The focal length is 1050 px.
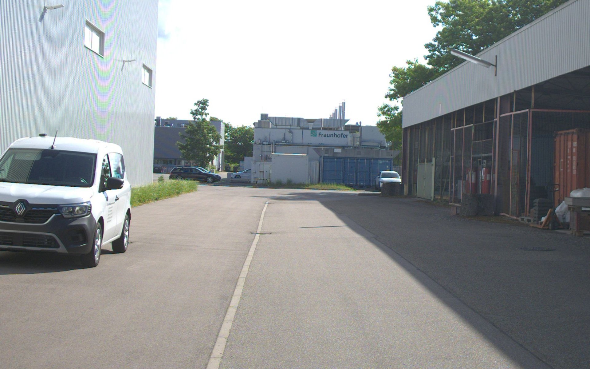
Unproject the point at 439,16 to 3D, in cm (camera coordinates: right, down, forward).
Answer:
(984, -1100, 7089)

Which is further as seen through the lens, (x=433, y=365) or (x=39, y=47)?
(x=39, y=47)

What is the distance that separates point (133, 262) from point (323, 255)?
3881 millimetres

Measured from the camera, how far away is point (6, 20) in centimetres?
2674

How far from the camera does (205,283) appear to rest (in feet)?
44.9

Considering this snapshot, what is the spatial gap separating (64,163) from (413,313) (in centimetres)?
732

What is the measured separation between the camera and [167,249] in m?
18.5

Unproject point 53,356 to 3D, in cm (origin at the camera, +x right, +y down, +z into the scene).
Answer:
(-186, 135, 815)

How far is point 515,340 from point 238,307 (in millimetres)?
3375

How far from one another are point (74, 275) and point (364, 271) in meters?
4.33

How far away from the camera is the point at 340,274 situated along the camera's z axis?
15.1 m

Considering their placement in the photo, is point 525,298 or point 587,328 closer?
point 587,328

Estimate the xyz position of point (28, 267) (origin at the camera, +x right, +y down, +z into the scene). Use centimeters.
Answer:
(-354, 116, 1409)

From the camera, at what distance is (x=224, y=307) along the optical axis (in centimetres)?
1150

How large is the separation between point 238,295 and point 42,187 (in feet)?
11.7

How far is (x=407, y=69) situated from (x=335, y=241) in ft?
164

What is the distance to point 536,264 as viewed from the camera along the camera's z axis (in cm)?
1669

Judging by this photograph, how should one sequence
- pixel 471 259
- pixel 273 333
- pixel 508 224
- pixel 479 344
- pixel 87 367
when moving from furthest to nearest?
pixel 508 224 > pixel 471 259 > pixel 273 333 > pixel 479 344 > pixel 87 367

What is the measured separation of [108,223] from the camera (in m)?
14.9

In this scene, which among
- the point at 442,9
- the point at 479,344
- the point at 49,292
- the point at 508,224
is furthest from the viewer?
the point at 442,9

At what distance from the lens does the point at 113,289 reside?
490 inches

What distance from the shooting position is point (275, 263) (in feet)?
55.6

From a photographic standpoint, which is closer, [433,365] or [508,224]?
[433,365]
